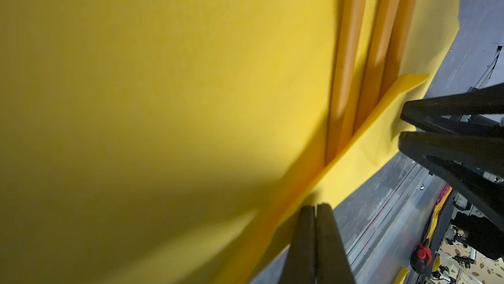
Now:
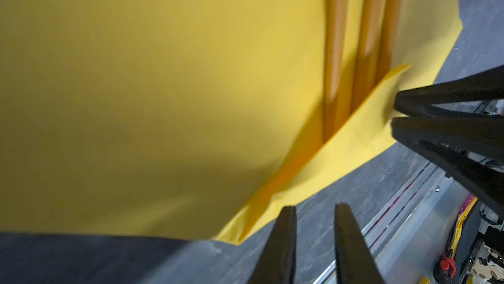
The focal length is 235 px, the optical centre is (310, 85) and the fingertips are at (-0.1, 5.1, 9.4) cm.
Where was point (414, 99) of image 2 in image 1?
[421, 110]
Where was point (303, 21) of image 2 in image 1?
[312, 27]
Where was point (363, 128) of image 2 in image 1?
[369, 145]
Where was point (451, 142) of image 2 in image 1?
[463, 159]
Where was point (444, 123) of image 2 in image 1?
[457, 141]
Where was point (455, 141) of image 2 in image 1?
[468, 159]
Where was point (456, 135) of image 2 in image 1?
[470, 153]
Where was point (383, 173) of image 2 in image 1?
[378, 182]
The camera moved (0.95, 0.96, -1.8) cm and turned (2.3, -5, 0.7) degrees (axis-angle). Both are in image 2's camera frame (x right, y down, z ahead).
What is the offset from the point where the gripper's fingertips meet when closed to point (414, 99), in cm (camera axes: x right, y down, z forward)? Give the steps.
Same point in image 1: (421, 110)
Lens distortion: small
Without the rotation = (421, 110) rotated by (-2.3, 5, -0.7) degrees = (448, 119)
Parallax in x = 448 − 414 = 34 px
Pixels from centre = 448 − 310 = 138 px
Depth = (focal length × move right − pixels from centre × move ahead) / parallax = (235 × 0.95 − 138 × (-1.8)) / 34 = (223.25 − (-248.4)) / 34 = 471.65 / 34 = 13.9 cm
Right of the camera = (x − centre x) × depth / focal length = (414 − 310) × 13.9 / 235 = 6.2 cm
Down from the camera = (y − centre y) × depth / focal length = (99 − 85) × 13.9 / 235 = 0.8 cm
From the fingertips = (right, down, depth) − fingertips = (6.2, 0.8, 13.9) − (-0.1, 5.1, 9.4) = (6.3, -4.3, 4.5) cm
Between the fingers? no
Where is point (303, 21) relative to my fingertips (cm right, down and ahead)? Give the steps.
Same point in image 1: (312, 27)
Lens distortion: small
Without the rotation = (312, 27) rotated by (-2.3, 5, -0.7) degrees = (332, 37)
Parallax in x = 332 − 303 = 29 px
Pixels from centre = 332 − 310 = 22 px
Depth = (focal length × move right − pixels from centre × move ahead) / parallax = (235 × 0.95 − 22 × (-1.8)) / 29 = (223.25 − (-39.6)) / 29 = 262.85 / 29 = 9.1 cm
Right of the camera ≈ -0.3 cm
Down from the camera ≈ -2.3 cm
From the fingertips = (right, down, depth) − fingertips = (-0.3, -2.3, 9.1) − (-0.1, 5.1, 9.4) = (-0.2, -7.4, -0.3) cm
Between the fingers? no
